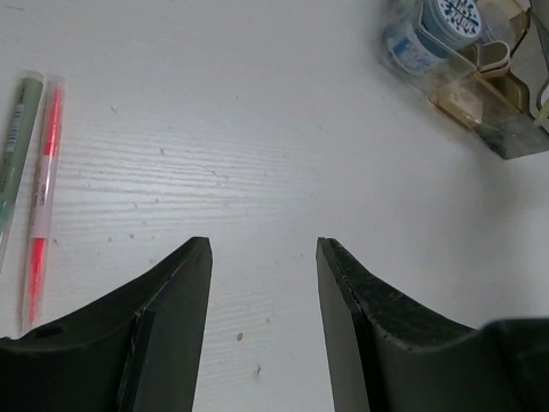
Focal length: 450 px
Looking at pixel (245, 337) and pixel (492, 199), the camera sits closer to pixel (245, 337).
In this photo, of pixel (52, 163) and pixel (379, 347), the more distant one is pixel (52, 163).
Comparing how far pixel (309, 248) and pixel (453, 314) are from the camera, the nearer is pixel (309, 248).
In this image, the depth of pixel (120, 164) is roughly 28.8 centimetres.
